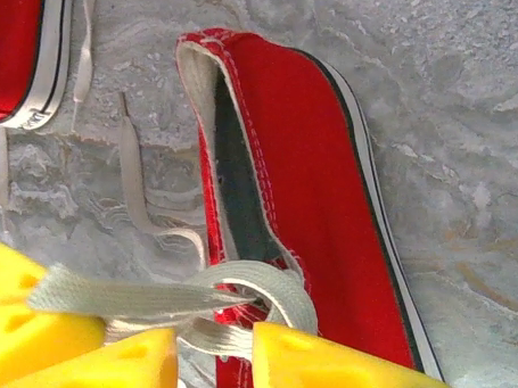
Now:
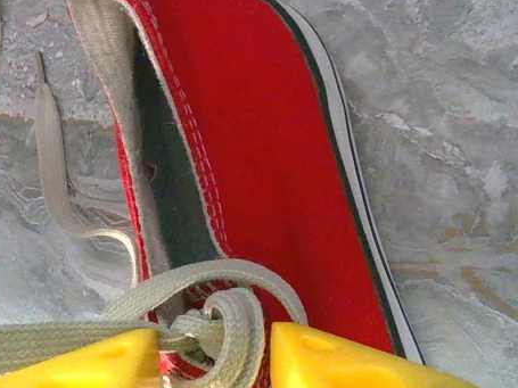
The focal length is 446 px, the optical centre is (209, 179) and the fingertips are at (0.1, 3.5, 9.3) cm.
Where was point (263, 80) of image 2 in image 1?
[308, 115]
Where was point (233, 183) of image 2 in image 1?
[284, 188]
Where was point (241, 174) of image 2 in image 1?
[290, 182]
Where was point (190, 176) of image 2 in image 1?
[253, 181]
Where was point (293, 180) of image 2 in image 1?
[328, 188]
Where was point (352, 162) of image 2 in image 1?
[373, 180]
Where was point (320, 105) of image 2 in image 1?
[349, 137]
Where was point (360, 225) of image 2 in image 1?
[379, 230]
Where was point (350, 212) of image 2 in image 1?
[371, 219]
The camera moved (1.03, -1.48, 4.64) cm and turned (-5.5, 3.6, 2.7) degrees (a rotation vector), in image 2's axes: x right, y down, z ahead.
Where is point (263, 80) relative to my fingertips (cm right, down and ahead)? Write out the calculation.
Same point in image 1: (308, 115)
Lens distortion: small
Corrected for the turn = (308, 115) rotated by (5.5, -3.6, -2.7) degrees = (276, 68)
Parallax in x = 276 - 263 = 13 px
Pixels from centre = 276 - 209 = 67 px
Depth = (focal length · move right - pixels from centre · move ahead) / parallax = (446 · 1.03 - 67 · 4.64) / 13 = (459.38 - 310.88) / 13 = 148.5 / 13 = 11.4 cm
Right of the camera = (x - centre x) · depth / focal length = (263 - 209) · 11.4 / 446 = 1.4 cm
Down from the camera = (y - centre y) · depth / focal length = (80 - 179) · 11.4 / 446 = -2.5 cm
From the fingertips = (right, down, depth) - fingertips = (1.4, -2.5, 11.4) - (0.1, 3.5, 9.3) = (1.3, -6.0, 2.1) cm
Between the fingers? no
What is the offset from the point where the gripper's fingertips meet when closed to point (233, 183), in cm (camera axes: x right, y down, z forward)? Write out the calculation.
Same point in image 1: (284, 188)
Lens distortion: small
Corrected for the turn = (284, 188) rotated by (5.5, -3.6, -2.7) degrees = (255, 142)
Parallax in y = 142 - 183 = -41 px
Pixels from centre = 142 - 179 = -37 px
Depth = (focal length · move down - pixels from centre · move ahead) / parallax = (446 · (-1.48) - (-37) · 4.64) / (-41) = (-660.08 - (-171.68)) / (-41) = -488.4 / (-41) = 11.9 cm
Right of the camera = (x - centre x) · depth / focal length = (233 - 209) · 11.9 / 446 = 0.6 cm
Down from the camera = (y - centre y) · depth / focal length = (183 - 179) · 11.9 / 446 = 0.1 cm
From the fingertips = (right, down, depth) - fingertips = (0.6, 0.1, 11.9) - (0.1, 3.5, 9.3) = (0.5, -3.4, 2.6) cm
Between the fingers? no
